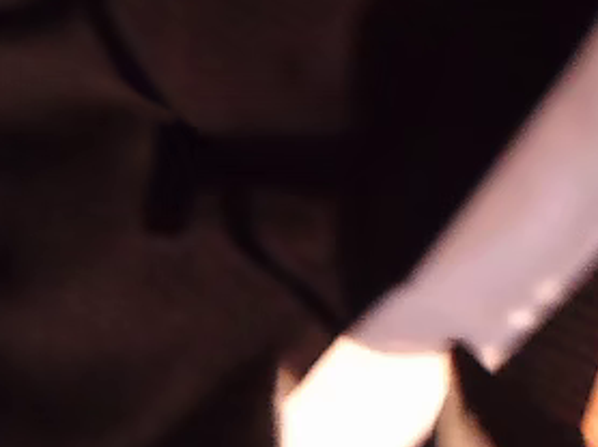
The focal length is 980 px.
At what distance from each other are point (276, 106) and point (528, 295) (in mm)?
64

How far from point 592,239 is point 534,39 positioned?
38 mm

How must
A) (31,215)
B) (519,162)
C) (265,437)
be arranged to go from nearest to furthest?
(265,437)
(519,162)
(31,215)

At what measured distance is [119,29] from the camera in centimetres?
22.0

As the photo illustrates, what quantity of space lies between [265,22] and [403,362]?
2.97 inches

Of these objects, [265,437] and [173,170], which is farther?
[173,170]

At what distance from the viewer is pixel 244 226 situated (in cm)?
21.5

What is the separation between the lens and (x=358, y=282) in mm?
203

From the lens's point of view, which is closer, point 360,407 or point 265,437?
point 265,437

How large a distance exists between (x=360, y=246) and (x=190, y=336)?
0.175ft

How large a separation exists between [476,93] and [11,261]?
0.428ft

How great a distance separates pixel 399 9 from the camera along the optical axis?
7.09 inches

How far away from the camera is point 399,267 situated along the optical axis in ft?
0.644

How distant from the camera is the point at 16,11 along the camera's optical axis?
0.782 feet

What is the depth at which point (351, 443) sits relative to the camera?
21.9cm

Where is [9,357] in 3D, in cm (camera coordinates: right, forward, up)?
(-7.2, 25.2, -3.3)

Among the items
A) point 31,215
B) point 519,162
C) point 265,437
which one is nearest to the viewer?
point 265,437

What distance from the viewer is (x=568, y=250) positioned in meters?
0.177

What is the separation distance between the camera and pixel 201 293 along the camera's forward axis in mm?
227

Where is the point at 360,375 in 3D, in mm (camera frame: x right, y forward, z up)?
(13, 210, -32)

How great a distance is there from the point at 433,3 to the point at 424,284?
0.056 meters

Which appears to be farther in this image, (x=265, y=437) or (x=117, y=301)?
(x=117, y=301)

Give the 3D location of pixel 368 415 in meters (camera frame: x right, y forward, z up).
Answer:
(0.015, 0.214, -0.041)
